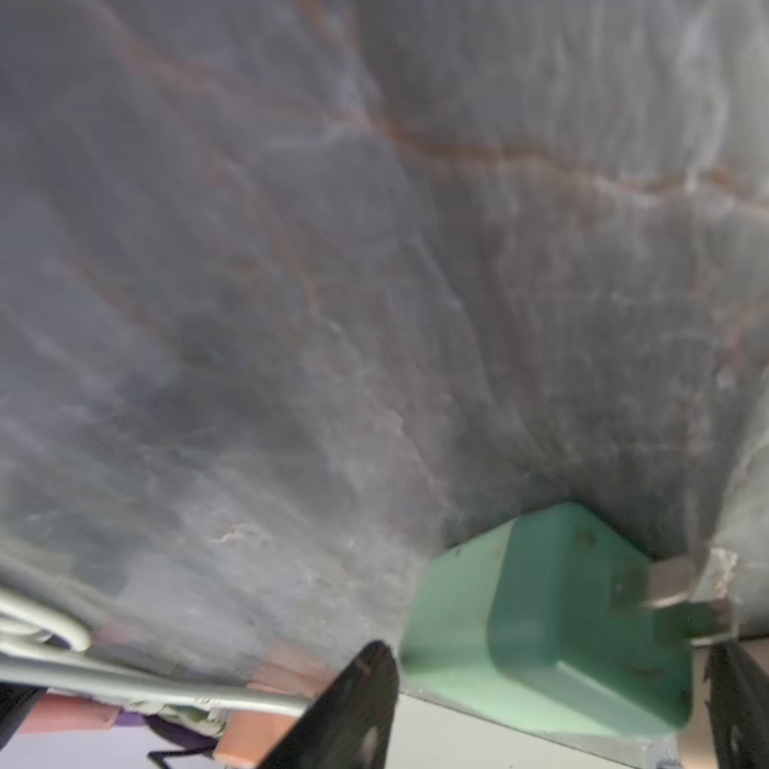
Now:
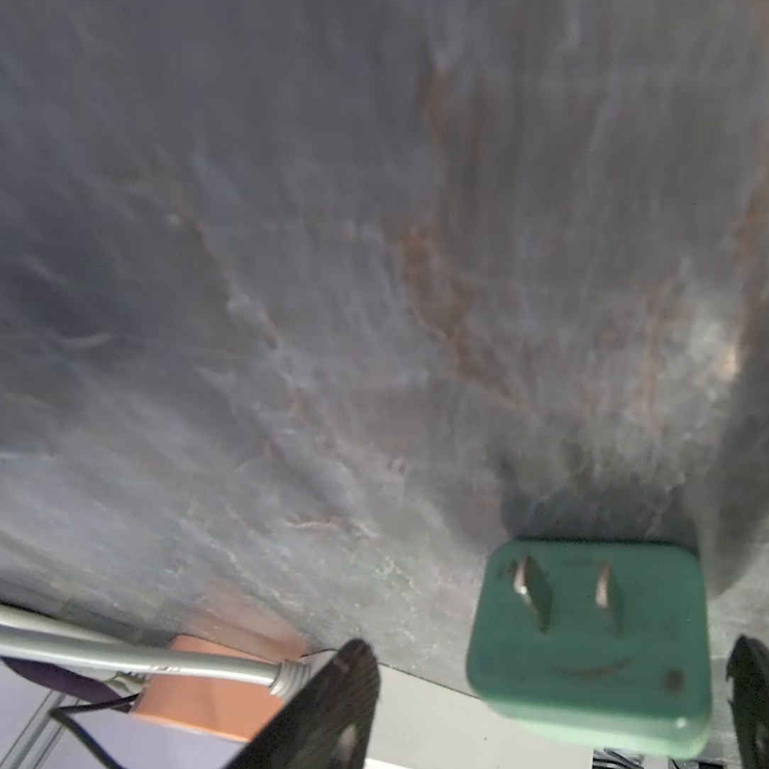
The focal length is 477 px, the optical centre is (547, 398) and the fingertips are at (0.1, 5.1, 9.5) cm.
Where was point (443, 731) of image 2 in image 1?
[465, 758]
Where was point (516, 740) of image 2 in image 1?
[547, 766]
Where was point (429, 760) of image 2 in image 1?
out of view
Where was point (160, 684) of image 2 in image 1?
[233, 723]
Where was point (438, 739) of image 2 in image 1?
[460, 766]
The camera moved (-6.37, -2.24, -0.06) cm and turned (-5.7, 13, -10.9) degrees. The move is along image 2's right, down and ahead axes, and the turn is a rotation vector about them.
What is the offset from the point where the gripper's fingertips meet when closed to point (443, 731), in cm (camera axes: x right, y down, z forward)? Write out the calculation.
In image 1: (465, 758)
Lens distortion: small
Without the rotation = (465, 758) rotated by (5.7, -13, 10.9) degrees = (292, 682)
Shift in x = 292 − 443 = -151 px
Pixels from centre = 292 − 547 = -255 px
Depth = (focal length × move right − pixels from centre × move ahead) ÷ shift = (477 × (-6.37) − (-255) × (-0.06)) ÷ (-151) = (-3038.49 − 15.3) ÷ (-151) = -3053.79 ÷ (-151) = 20.2 cm
Right of the camera ≈ -4.5 cm
Down from the camera ≈ 13.1 cm
From the fingertips = (right, down, depth) − fingertips = (-4.5, 13.1, 20.2) − (0.1, 5.1, 9.5) = (-4.6, 8.0, 10.7) cm
Between the fingers? no
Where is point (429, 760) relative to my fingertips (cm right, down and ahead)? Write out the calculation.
In image 1: out of view, so can't triangulate
Estimated depth ≈ 20.1 cm
Right of the camera ≈ -5.0 cm
Down from the camera ≈ 14.3 cm
From the fingertips = (right, down, depth) − fingertips = (-5.0, 14.3, 20.1) − (0.1, 5.1, 9.5) = (-5.1, 9.2, 10.6) cm
Between the fingers? no
